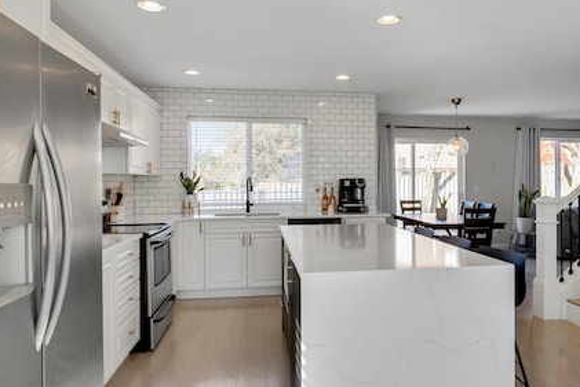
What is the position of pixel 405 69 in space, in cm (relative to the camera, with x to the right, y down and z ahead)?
(119, -127, 407)

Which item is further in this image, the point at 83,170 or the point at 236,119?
the point at 236,119

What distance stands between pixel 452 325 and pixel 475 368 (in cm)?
22

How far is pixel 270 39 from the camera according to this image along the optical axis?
3.24 m

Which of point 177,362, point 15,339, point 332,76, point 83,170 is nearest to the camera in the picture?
point 15,339

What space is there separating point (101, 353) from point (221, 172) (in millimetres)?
3461

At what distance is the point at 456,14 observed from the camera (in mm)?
2666

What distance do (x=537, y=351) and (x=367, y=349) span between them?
6.50 ft

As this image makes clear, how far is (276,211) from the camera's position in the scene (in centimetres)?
513

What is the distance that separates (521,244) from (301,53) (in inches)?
226

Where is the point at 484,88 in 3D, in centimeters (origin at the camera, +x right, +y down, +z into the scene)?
(245, -131, 492)

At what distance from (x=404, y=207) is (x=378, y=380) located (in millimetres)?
5157

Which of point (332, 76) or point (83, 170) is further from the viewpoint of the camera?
point (332, 76)

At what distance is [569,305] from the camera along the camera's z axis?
11.4 ft

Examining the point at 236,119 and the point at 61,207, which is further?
the point at 236,119

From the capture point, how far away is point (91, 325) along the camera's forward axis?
168 centimetres

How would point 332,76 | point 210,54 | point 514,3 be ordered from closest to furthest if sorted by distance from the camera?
point 514,3
point 210,54
point 332,76

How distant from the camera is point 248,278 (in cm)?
460

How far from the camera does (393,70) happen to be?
413 cm

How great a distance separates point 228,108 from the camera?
5.02 m

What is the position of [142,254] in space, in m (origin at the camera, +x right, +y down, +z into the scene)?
(-1.12, 0.47, 3.26)

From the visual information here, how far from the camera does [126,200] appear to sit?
15.3 feet

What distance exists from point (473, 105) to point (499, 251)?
4.43 metres
